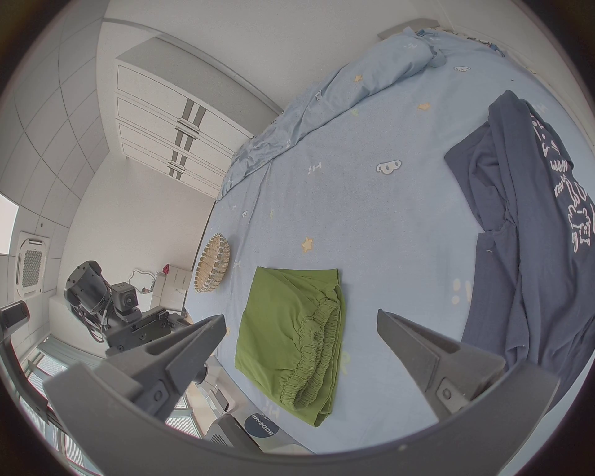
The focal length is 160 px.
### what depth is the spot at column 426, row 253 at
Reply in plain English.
Seen from the camera, the spot at column 426, row 253 lies at a depth of 0.188 m.

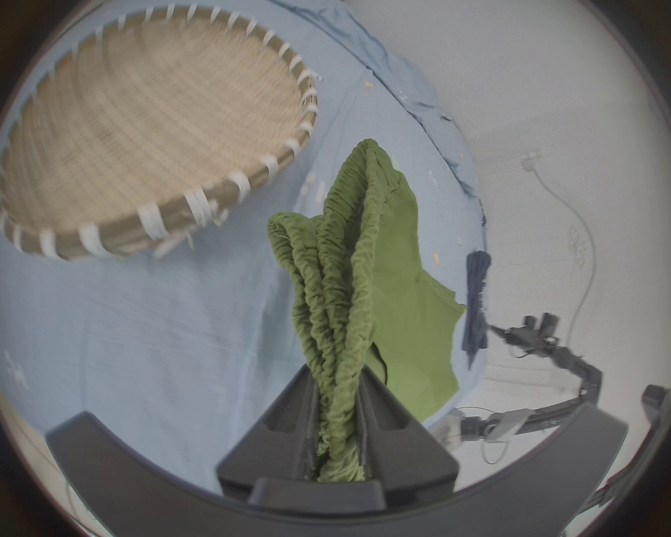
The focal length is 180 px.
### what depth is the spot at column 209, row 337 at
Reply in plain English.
Seen from the camera, the spot at column 209, row 337 lies at a depth of 0.126 m.

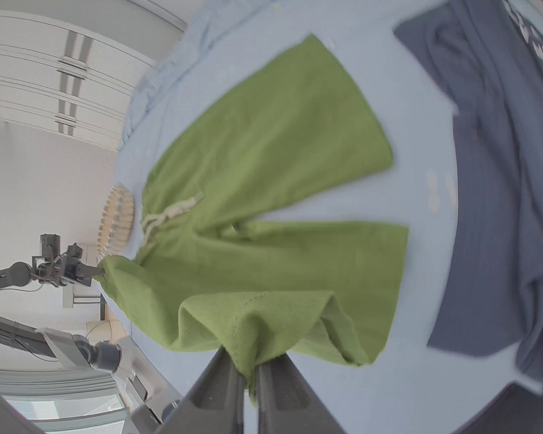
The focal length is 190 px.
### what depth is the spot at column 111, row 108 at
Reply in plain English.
Seen from the camera, the spot at column 111, row 108 lies at a depth of 1.234 m.

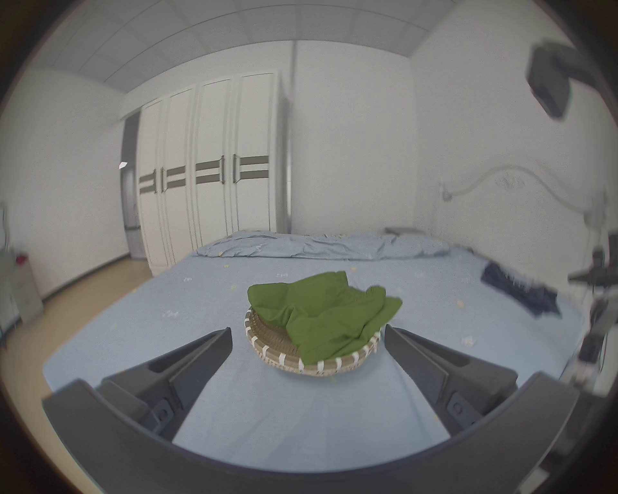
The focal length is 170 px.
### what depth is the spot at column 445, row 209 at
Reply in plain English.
Seen from the camera, the spot at column 445, row 209 lies at a depth of 1.250 m.

